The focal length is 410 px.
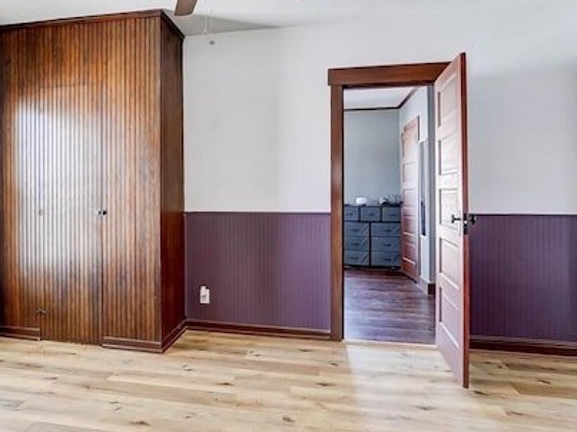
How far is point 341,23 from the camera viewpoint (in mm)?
3384

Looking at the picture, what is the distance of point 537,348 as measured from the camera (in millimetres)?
3368

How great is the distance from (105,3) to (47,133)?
3.66ft

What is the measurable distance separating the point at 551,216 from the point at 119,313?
3.34 metres

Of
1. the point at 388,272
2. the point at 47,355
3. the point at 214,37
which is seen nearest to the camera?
the point at 47,355

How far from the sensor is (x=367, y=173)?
738 cm

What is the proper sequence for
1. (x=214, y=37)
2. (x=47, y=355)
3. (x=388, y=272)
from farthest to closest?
1. (x=388, y=272)
2. (x=214, y=37)
3. (x=47, y=355)

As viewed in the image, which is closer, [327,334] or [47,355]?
[47,355]

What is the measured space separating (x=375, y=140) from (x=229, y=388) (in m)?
5.63

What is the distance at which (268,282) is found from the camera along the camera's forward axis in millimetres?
3533

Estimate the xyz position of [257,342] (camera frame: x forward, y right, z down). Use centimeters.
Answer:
(337, -27, 102)

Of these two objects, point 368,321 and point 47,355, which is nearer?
point 47,355

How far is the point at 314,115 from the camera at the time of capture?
3.44m

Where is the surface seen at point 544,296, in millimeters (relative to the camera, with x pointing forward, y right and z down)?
(3374, 1873, 591)

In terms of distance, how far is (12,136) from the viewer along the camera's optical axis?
10.2ft

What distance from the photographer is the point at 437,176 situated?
11.0 feet

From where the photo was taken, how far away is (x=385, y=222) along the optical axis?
21.9 feet

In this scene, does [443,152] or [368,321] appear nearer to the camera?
[443,152]

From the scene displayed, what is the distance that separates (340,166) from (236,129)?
0.92 metres

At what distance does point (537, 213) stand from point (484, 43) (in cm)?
135

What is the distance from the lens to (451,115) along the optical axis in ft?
9.56

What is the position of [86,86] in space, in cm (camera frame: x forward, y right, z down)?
(303, -159, -102)

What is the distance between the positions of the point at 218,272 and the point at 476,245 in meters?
2.06
